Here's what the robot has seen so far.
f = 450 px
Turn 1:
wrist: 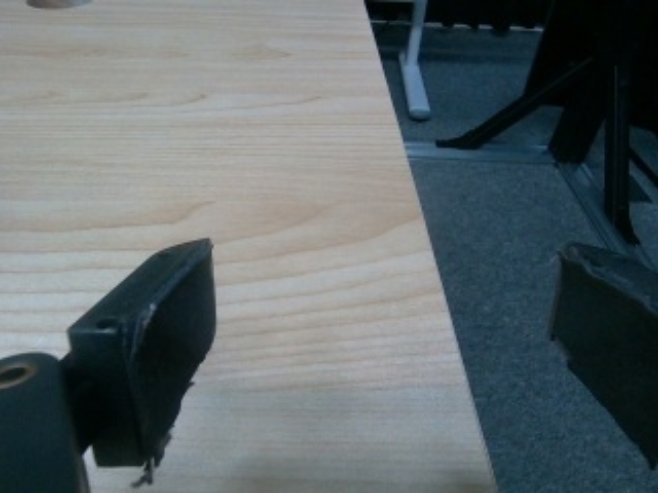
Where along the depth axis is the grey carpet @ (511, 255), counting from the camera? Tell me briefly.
I'd say 1.053 m.

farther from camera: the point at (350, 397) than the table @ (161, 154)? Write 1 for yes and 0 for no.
0

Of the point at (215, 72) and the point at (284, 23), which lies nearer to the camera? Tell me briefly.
I'd say the point at (215, 72).

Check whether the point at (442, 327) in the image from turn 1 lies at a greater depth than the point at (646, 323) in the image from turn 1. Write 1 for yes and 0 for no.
1

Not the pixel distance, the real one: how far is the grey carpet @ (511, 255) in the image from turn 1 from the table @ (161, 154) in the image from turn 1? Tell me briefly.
Around 0.985 m.

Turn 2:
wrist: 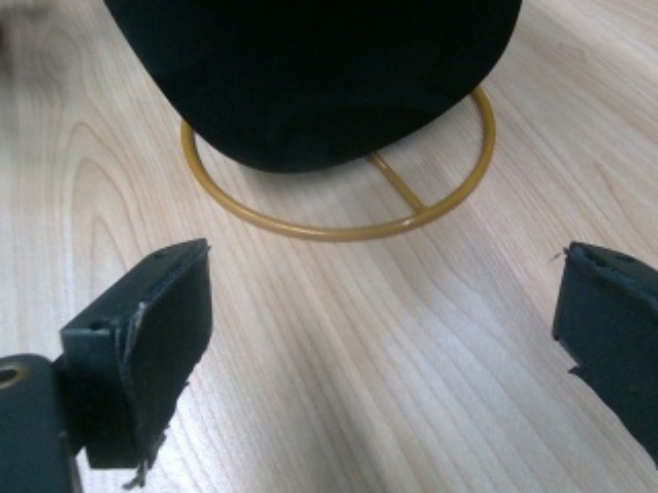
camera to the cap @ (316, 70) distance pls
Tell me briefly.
0.154 m.

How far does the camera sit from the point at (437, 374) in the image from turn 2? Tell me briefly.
It's roughly 0.159 m from the lens.

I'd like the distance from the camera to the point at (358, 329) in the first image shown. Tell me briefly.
That's 0.147 m.

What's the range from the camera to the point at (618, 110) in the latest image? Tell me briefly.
The depth is 0.239 m.

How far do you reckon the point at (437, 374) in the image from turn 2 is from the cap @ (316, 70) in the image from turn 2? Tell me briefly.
~0.115 m

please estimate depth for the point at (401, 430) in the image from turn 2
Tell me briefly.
Roughly 0.148 m from the viewpoint.

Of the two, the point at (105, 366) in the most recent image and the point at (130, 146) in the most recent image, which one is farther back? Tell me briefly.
The point at (130, 146) in the most recent image is farther.

